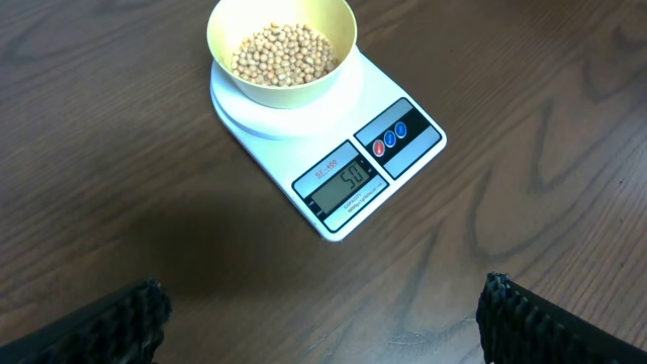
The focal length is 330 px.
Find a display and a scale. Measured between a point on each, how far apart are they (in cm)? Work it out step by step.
Display: at (349, 180), depth: about 28.1 cm
Scale: at (340, 148), depth: about 28.9 cm
Offset across the image: about 2.9 cm
Depth offset = 28.9 - 28.1 = 0.8 cm
Distance = sqrt(offset across the image^2 + depth offset^2) = sqrt(2.9^2 + 0.8^2) = 3.0 cm
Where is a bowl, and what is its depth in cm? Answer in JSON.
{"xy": [241, 16], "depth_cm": 28.2}
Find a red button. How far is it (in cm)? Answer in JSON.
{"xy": [378, 145], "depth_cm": 29.5}
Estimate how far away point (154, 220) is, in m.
0.278
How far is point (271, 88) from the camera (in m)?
0.238
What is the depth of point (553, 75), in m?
0.360
